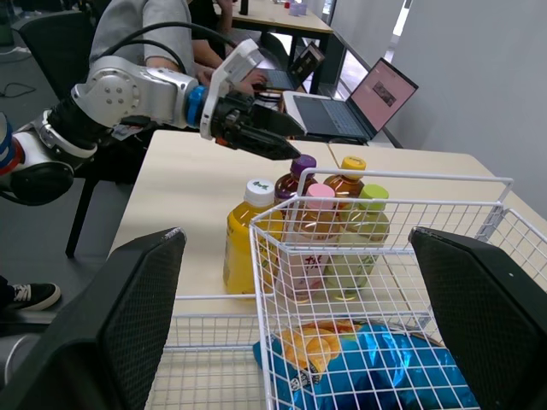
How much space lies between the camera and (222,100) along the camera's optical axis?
37.8 centimetres

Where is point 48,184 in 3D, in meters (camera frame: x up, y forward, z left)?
(0.021, 0.375, 0.257)

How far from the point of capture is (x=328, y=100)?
1.452 meters

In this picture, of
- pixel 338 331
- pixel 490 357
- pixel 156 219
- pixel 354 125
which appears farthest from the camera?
pixel 354 125

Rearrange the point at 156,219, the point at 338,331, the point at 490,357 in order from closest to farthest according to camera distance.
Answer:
the point at 490,357
the point at 338,331
the point at 156,219

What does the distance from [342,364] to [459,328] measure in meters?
0.235

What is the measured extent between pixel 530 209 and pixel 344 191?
0.563 meters

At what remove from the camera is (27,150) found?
14.29 inches

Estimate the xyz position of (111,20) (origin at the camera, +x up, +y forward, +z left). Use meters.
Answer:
(0.495, 0.904, 0.445)

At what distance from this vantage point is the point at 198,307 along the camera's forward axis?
0.422 meters

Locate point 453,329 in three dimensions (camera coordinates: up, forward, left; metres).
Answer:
(-0.030, 0.080, -0.043)

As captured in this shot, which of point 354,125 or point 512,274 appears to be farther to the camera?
point 354,125

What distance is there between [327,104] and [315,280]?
111.9cm

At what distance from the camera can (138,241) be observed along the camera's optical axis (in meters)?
0.081

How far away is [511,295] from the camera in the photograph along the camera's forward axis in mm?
62

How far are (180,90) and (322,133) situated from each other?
2.809 feet

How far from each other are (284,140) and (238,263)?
0.153m

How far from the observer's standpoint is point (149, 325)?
73 mm

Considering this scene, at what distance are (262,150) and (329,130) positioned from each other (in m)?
0.871

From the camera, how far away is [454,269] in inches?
3.14

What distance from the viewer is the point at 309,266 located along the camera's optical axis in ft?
1.245

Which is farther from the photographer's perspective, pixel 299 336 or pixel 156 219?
pixel 156 219

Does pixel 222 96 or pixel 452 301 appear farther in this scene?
pixel 222 96
